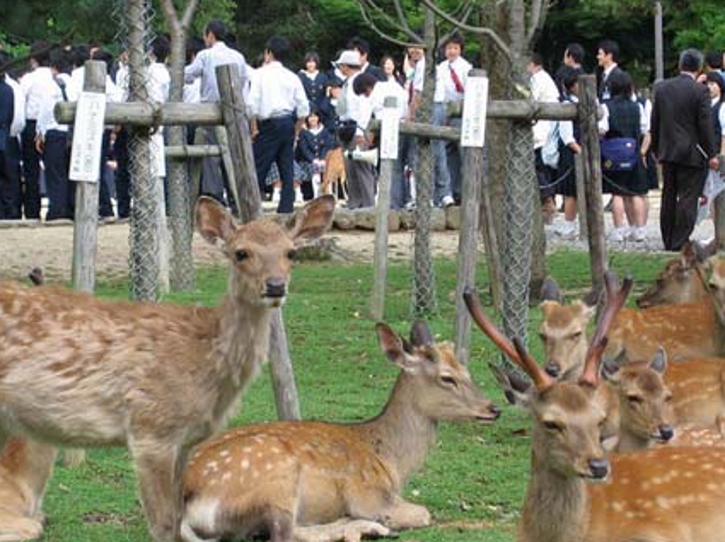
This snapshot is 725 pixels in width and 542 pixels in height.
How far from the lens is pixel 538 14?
44.0ft

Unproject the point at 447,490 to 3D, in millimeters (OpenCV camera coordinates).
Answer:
(390, 1003, 9375)

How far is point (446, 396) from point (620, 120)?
13.3 meters

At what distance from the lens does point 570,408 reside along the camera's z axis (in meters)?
7.21

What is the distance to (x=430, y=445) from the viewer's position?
915 cm

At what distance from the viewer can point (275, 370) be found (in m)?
9.87

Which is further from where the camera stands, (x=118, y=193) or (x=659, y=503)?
(x=118, y=193)

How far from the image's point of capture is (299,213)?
24.9 feet

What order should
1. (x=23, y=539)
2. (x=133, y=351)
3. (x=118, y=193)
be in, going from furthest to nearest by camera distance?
(x=118, y=193), (x=23, y=539), (x=133, y=351)

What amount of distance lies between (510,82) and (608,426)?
5864 mm

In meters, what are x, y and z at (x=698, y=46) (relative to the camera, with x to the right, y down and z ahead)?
(5.97, -3.99, 36.73)

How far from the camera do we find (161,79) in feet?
73.6

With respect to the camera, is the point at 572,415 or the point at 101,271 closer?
the point at 572,415

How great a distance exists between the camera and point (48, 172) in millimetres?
23078

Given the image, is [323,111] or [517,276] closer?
[517,276]

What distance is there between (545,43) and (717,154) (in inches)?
838

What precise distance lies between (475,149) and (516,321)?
1046 millimetres

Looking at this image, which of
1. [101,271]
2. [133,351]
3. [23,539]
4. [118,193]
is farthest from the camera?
[118,193]

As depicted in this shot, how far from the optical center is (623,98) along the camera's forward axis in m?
22.0

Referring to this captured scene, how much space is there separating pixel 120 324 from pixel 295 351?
6651mm

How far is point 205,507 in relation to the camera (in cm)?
830

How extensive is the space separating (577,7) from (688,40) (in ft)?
7.83

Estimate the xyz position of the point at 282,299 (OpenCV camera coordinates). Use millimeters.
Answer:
(-275, 96, 7022)
